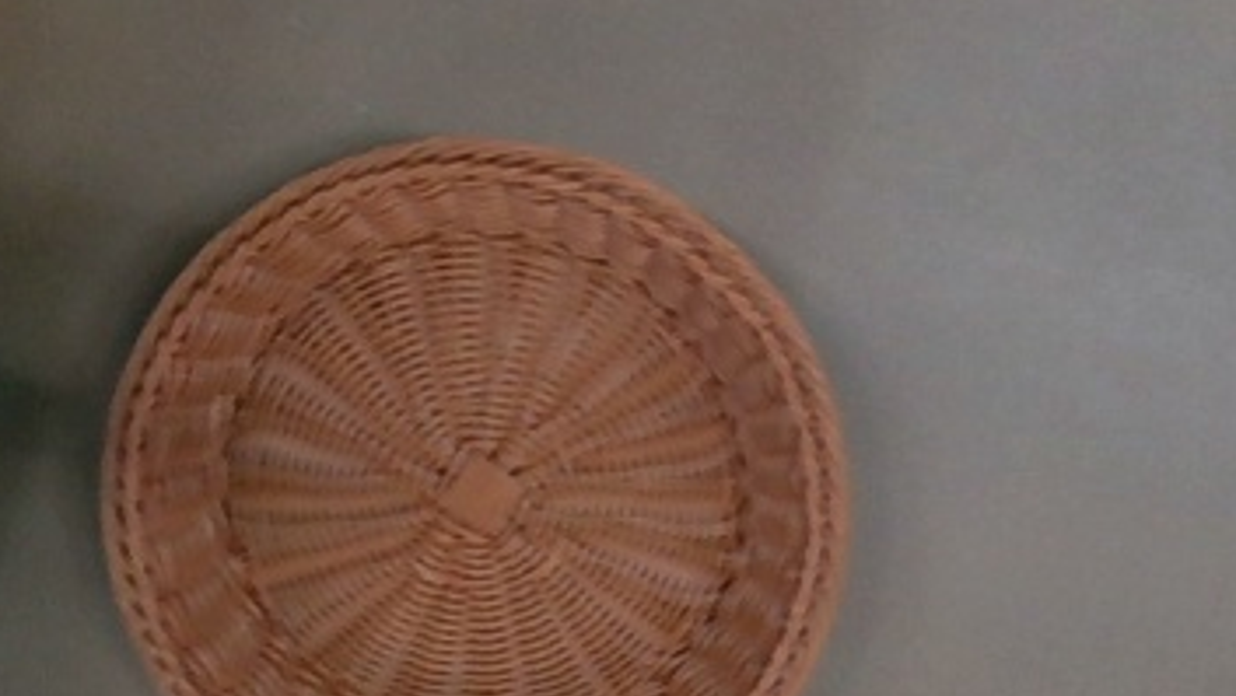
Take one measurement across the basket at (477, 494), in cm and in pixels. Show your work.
Physical size ≈ 29.0 cm
Edge pixels: (106, 501), (845, 501)
Size in pixels = 845 - 106 = 739 px
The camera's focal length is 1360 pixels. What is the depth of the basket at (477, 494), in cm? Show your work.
Distance = focal length × physical size / size in pixels = 1360 × 29.0 / 739 = 53.4 cm
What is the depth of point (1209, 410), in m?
0.578
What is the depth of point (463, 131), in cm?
56.1
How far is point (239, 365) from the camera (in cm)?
55.8
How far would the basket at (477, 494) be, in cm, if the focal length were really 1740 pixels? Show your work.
Distance = focal length × physical size / size in pixels = 1740 × 29.0 / 739 = 68.3 cm
